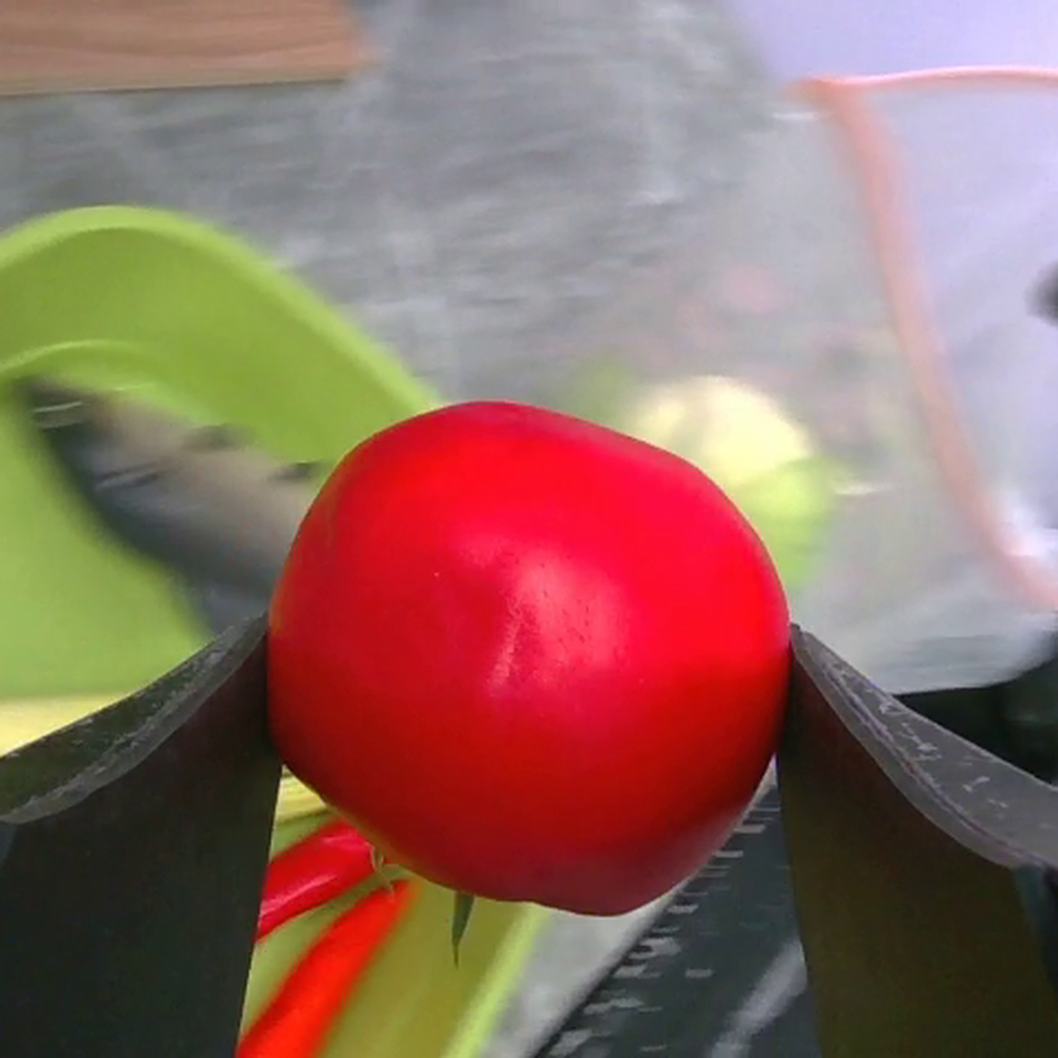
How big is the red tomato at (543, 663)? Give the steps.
True span ≈ 6.8 cm
Opposite edges: (287, 567), (772, 750)
Span in pixels = sqrt((772 - 287)^2 + (750 - 567)^2) = 518 px
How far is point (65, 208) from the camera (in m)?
0.392
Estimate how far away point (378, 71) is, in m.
0.514
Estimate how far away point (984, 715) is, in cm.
52.0
